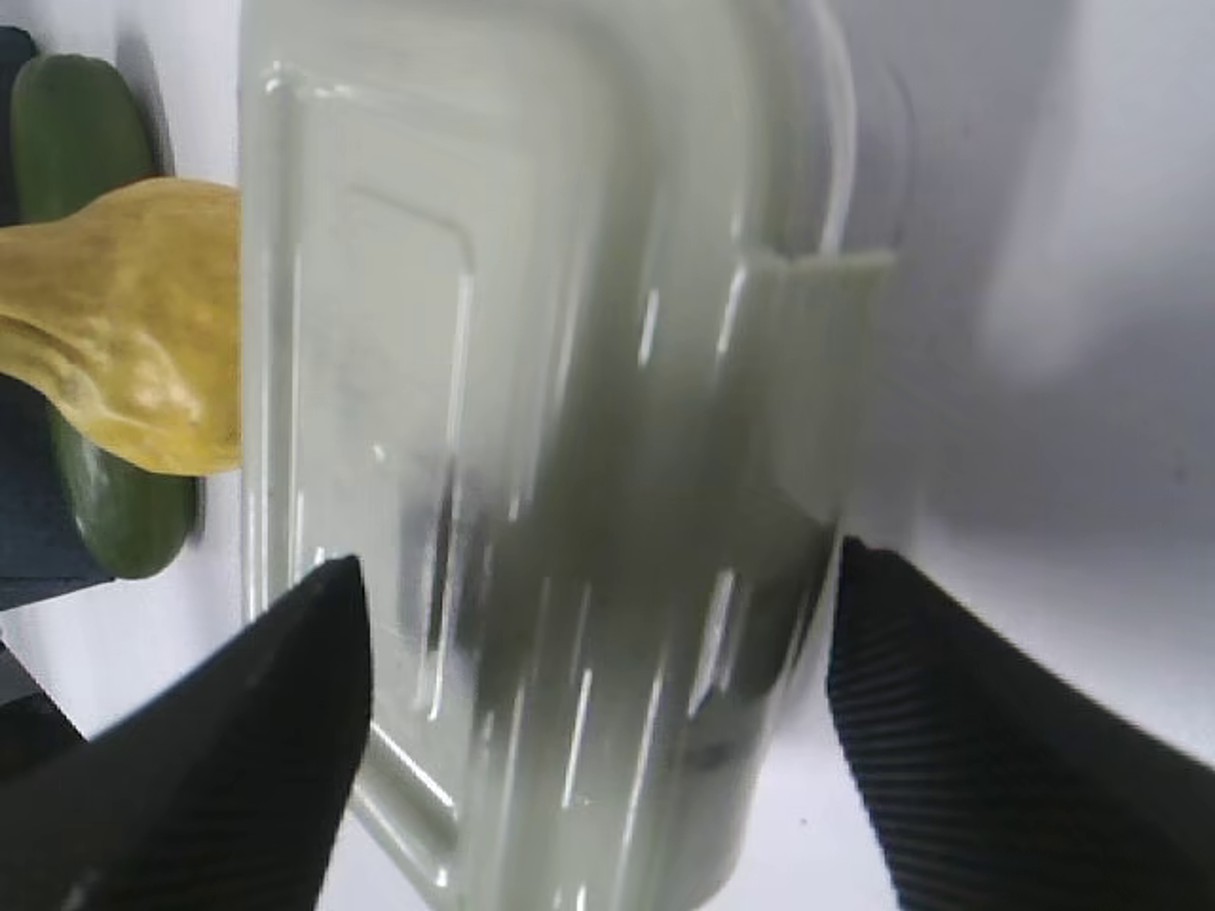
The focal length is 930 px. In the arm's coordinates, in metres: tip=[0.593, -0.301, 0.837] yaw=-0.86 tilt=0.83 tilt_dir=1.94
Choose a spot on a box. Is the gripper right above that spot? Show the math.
Box: pixel (513, 418)
Going straight down, the gripper lands at: (602, 616)
Error right in the image ~ 0.000 m
Error up in the image ~ 0.028 m
Image right, in the arm's axes = (cos(yaw), sin(yaw)) = (cos(-0.86), sin(-0.86)) = (0.652, -0.758)
Image up, in the arm's axes = (-sin(yaw), cos(yaw)) = (0.758, 0.652)
Move = error right * image right + error up * image up = 0.000 * (0.652, -0.758) + 0.028 * (0.758, 0.652) = (0.021, 0.018) m
New position = tip + move = (0.593, -0.301) + (0.021, 0.018) = (0.614, -0.283) m
Length of the move = sqrt(0.021**2 + 0.018**2) = 0.028 m
Lined up (within 0.02 m)? 0.028 >= 0.02, so no
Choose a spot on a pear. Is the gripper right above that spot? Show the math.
Pear: pixel (156, 333)
Going straight down, the gripper lands at: (602, 616)
Error right in the image ~ -0.141 m
Error up in the image ~ 0.028 m
Image right, in the arm's axes = (cos(yaw), sin(yaw)) = (cos(-0.86), sin(-0.86)) = (0.652, -0.758)
Image up, in the arm's axes = (-sin(yaw), cos(yaw)) = (0.758, 0.652)
Move = error right * image right + error up * image up = -0.141 * (0.652, -0.758) + 0.028 * (0.758, 0.652) = (-0.071, 0.125) m
New position = tip + move = (0.593, -0.301) + (-0.071, 0.125) = (0.522, -0.176) m
Length of the move = sqrt((-0.071)**2 + 0.125**2) = 0.144 m
Lined up (within 0.02 m)? 0.144 >= 0.02, so no
